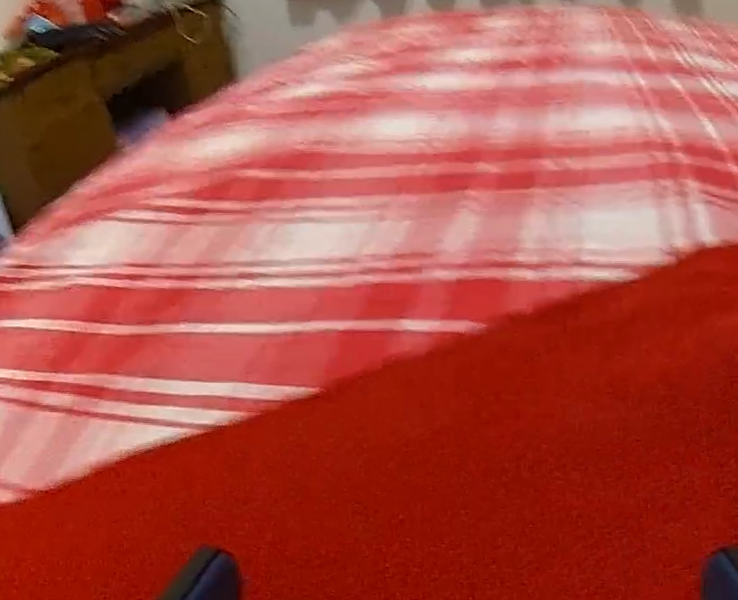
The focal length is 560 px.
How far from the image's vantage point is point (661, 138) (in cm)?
34.0

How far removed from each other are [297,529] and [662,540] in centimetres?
10.3

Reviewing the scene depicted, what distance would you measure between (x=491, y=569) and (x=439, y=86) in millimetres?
499

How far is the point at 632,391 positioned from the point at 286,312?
154 millimetres

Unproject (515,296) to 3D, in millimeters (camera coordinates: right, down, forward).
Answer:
(61, -2, 226)

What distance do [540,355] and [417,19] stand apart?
1.100 meters

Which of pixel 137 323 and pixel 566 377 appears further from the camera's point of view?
pixel 137 323

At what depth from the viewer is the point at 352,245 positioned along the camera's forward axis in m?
0.290

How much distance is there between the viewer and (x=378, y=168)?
1.211 feet

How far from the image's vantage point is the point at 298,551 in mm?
145

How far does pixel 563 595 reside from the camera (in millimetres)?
115

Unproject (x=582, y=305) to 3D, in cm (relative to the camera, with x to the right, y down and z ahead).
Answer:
(8.4, 0.1, 20.7)

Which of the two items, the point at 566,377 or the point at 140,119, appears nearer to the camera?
the point at 566,377

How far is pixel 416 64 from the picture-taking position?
64.1 centimetres

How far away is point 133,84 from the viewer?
69.46 inches

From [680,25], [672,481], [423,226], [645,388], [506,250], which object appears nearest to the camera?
[672,481]

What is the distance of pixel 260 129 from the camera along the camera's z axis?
0.497 metres

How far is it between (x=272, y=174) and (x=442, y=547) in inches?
12.52

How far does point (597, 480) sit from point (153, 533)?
14.1cm

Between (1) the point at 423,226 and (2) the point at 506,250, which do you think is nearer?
(2) the point at 506,250

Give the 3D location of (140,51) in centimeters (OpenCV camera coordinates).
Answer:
(-80.7, -86.9, 165.1)

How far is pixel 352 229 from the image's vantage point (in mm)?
304

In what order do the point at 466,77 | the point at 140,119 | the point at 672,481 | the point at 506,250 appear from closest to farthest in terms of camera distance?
the point at 672,481 → the point at 506,250 → the point at 466,77 → the point at 140,119
